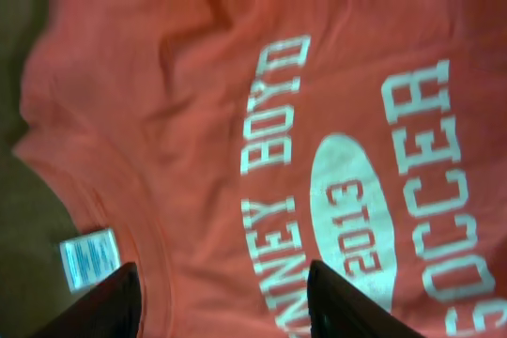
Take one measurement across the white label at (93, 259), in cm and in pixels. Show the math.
Real size: about 4.4 cm
Endpoints: (63, 269), (119, 252)
Size in pixels = sqrt((119 - 63)^2 + (269 - 252)^2) = 59 px
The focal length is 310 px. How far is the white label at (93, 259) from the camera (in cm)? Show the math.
Depth = focal length * real size / size in pixels = 310 * 4.4 / 59 = 23.1 cm
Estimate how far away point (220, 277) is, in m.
0.237
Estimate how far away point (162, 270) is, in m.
0.235
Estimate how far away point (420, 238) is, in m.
0.241
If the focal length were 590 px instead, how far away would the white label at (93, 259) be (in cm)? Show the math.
Depth = focal length * real size / size in pixels = 590 * 4.4 / 59 = 44.0 cm
